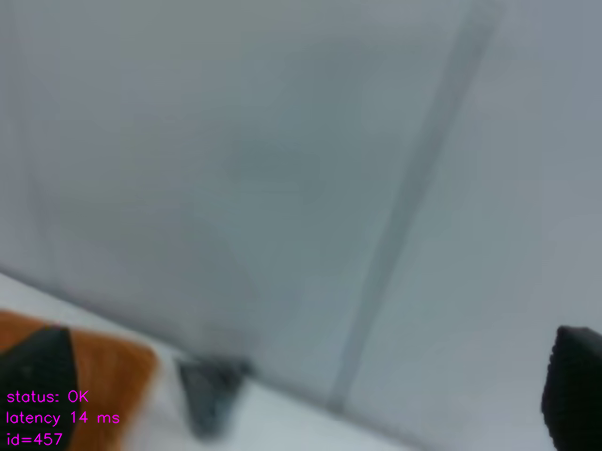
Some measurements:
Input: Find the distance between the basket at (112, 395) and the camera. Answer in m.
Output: 0.607 metres
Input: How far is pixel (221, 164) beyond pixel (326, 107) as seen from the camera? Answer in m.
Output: 0.073 metres
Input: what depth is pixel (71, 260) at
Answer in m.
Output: 0.693 metres
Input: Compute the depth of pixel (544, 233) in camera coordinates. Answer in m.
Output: 0.454 metres
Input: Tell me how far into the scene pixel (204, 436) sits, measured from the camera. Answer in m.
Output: 0.630 metres
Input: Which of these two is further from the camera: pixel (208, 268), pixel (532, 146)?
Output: Pixel (208, 268)
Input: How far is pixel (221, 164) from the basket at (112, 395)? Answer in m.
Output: 0.278 metres
